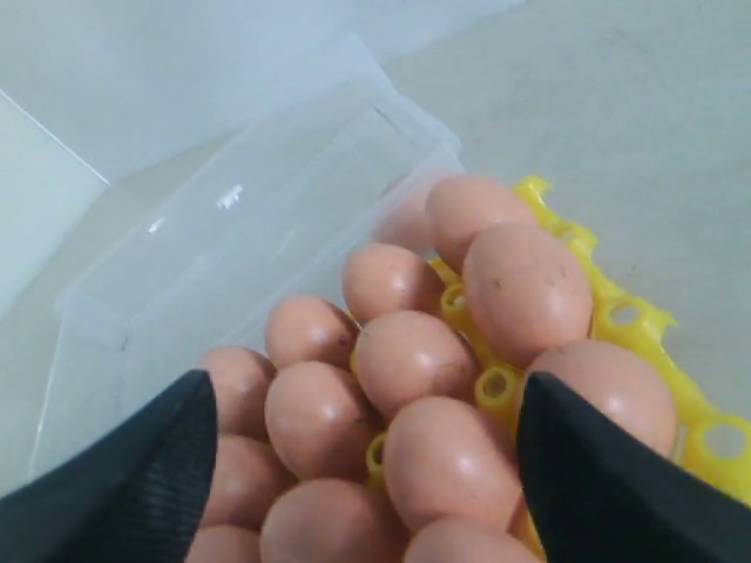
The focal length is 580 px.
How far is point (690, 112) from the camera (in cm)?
29.5
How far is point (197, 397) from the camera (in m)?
0.105
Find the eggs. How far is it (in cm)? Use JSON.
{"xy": [405, 358], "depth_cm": 21.1}
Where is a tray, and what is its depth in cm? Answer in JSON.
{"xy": [623, 312], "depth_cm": 19.5}
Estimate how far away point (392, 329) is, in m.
0.218
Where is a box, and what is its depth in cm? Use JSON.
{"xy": [235, 199], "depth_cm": 53.9}
